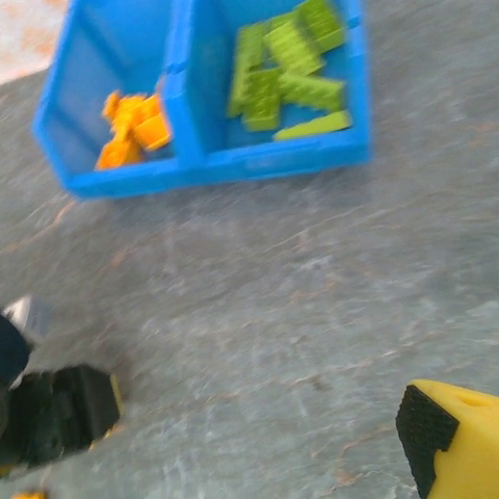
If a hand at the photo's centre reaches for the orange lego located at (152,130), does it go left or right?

left

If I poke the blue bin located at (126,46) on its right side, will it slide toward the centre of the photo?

no

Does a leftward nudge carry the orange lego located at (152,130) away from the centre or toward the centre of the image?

away from the centre

